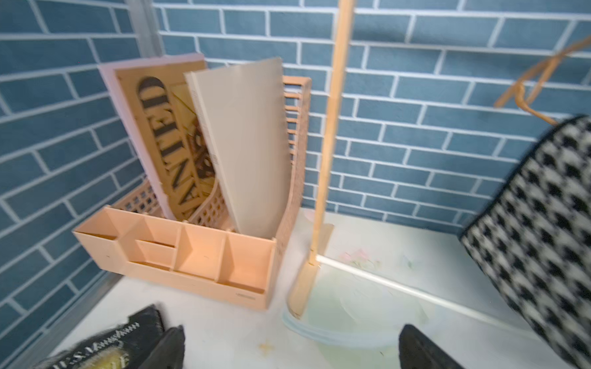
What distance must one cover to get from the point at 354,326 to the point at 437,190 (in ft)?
1.155

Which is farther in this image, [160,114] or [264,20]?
[264,20]

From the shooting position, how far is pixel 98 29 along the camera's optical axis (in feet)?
1.331

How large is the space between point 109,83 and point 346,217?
492mm

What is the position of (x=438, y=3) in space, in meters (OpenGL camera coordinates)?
(0.215, 0.253, -0.364)

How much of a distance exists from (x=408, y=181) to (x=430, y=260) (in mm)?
166

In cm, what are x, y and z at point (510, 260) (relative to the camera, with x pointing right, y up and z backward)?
(28.9, -9.7, -29.9)

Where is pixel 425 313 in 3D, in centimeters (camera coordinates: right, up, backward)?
(21.7, -20.3, -36.1)

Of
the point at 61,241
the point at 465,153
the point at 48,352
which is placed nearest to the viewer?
the point at 48,352

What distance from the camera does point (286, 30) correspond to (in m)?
0.434

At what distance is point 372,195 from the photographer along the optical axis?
1.813ft

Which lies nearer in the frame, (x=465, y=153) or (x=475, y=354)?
(x=475, y=354)

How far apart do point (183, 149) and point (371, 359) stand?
452 mm

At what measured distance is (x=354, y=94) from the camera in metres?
0.446

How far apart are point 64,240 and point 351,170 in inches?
22.20

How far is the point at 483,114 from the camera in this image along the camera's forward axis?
0.428 m

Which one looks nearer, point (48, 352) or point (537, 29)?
point (48, 352)

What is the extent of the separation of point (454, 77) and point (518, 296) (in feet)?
1.086

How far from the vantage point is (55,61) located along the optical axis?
1.131 feet

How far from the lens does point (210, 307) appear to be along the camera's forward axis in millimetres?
346

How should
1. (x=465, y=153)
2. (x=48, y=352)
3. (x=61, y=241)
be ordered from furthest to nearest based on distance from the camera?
(x=465, y=153), (x=61, y=241), (x=48, y=352)

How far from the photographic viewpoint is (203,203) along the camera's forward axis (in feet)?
1.453

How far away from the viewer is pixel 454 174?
1.615 feet
